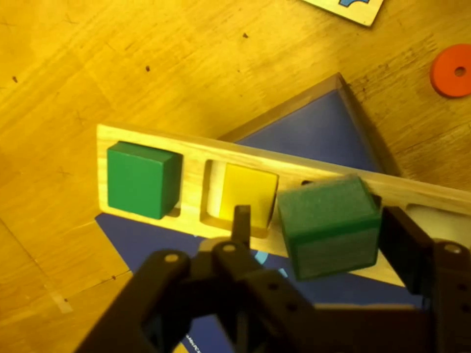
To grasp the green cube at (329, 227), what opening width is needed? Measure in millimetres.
41 mm.
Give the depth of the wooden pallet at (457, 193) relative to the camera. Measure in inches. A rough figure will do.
7 in.
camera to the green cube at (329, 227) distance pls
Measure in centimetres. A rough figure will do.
15 cm.
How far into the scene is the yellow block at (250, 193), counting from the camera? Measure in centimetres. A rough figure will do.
19 cm.
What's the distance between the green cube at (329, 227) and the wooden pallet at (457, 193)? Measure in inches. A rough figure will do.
3 in.
